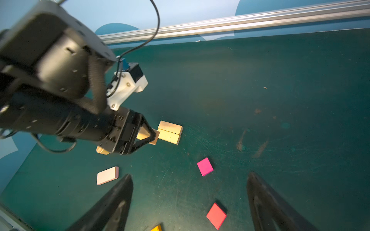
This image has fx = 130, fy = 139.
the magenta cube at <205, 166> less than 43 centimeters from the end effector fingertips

Yes

